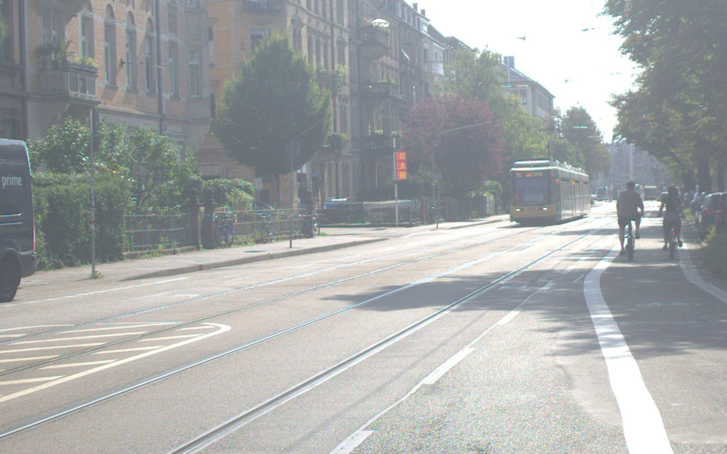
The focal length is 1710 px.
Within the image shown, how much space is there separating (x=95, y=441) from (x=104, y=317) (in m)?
11.9

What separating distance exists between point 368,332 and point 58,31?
129 feet

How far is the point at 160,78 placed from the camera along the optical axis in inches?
2638

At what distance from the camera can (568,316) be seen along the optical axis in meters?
20.0

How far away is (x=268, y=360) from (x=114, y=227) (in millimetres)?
27376

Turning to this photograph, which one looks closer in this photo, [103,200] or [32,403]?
[32,403]

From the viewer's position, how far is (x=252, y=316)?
21.6 meters

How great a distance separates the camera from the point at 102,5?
6046 centimetres

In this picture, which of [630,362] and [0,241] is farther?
[0,241]

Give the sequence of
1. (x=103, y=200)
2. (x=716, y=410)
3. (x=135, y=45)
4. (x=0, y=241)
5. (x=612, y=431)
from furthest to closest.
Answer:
(x=135, y=45), (x=103, y=200), (x=0, y=241), (x=716, y=410), (x=612, y=431)

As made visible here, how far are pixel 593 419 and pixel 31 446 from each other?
3.54m

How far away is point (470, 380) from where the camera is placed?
13313mm

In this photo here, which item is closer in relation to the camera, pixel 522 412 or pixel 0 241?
pixel 522 412

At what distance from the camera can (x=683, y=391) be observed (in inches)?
485

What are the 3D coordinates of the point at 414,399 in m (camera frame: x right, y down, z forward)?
(0.36, 1.23, 12.26)

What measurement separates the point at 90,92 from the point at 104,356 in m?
39.9

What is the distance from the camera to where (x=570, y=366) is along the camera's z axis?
1455 centimetres

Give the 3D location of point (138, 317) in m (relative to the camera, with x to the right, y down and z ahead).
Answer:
(-2.92, 1.16, 22.19)

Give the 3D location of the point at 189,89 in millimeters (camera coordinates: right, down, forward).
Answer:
(-7240, -5709, 71158)

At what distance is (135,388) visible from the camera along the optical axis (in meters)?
13.8

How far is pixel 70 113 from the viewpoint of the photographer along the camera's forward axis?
182 ft

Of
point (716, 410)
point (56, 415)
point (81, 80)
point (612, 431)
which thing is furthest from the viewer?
point (81, 80)

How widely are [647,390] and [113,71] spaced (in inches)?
1862
